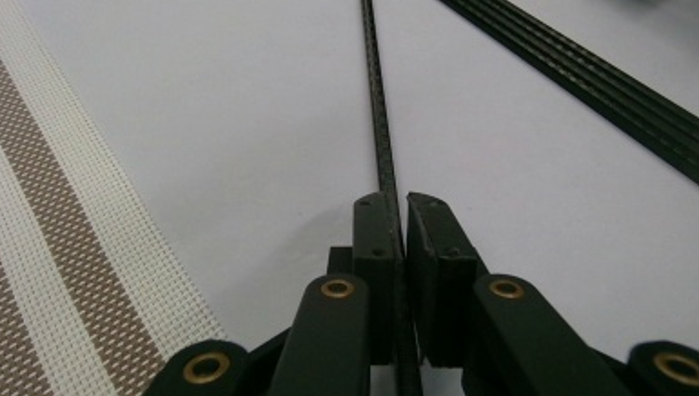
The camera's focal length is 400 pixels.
Range to the chopstick @ column 378, row 106?

approximately 140 millimetres

Say the depth of the surface at column 590, row 198.

approximately 123 millimetres

Quick one: depth of the surface at column 182, row 218?

approximately 117 millimetres

